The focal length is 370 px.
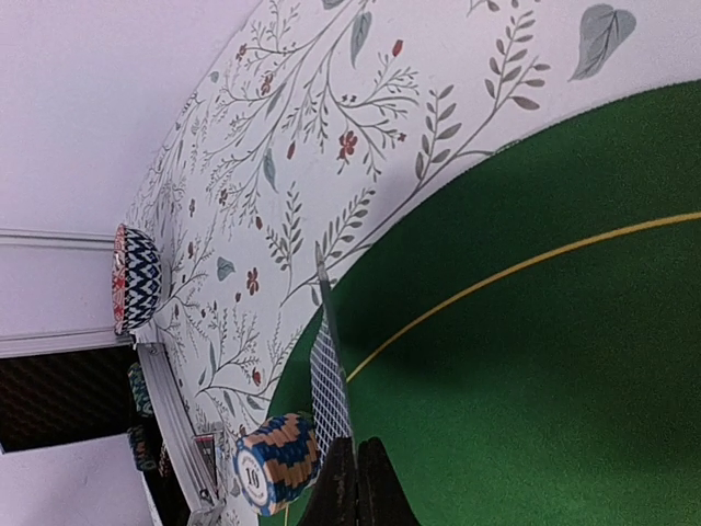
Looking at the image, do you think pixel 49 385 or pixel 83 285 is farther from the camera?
pixel 83 285

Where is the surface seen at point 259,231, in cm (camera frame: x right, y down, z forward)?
(-5.7, -1.8, 22.5)

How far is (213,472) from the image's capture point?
27.2cm

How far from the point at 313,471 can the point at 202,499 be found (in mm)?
186

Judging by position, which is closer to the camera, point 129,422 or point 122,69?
point 122,69

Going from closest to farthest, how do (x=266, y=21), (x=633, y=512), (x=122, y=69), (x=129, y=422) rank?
(x=633, y=512) < (x=266, y=21) < (x=122, y=69) < (x=129, y=422)

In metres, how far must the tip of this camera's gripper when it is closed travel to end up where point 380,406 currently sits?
0.052

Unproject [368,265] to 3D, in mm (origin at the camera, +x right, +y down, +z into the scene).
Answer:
(7, 2, 152)

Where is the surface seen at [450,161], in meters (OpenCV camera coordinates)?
(0.035, -0.035, 0.127)

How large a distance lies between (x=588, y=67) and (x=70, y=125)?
503 millimetres

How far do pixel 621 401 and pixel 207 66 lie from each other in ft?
1.334

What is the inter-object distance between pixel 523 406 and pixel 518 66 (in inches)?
4.35

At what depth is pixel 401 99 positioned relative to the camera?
0.144 meters

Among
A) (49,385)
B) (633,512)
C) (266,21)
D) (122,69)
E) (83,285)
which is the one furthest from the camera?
(83,285)

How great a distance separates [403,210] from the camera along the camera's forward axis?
142 mm

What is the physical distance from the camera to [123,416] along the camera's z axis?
0.438 meters

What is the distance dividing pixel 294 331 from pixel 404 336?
76 mm

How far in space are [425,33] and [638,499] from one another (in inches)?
7.21

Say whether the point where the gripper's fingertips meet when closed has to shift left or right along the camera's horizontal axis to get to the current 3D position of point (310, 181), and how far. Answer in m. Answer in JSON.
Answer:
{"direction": "left", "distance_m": 0.023}

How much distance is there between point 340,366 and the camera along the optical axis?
134 millimetres

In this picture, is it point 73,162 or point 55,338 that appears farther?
point 73,162

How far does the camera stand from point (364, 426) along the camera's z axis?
0.150m

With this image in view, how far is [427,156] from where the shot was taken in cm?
13.4

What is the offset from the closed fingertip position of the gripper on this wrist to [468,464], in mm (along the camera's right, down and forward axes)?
(39, 18, 19)

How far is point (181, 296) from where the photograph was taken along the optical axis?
0.338m

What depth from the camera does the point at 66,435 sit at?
37.6cm

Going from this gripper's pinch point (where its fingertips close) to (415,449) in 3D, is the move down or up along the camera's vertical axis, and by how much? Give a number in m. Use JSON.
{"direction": "down", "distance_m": 0.020}
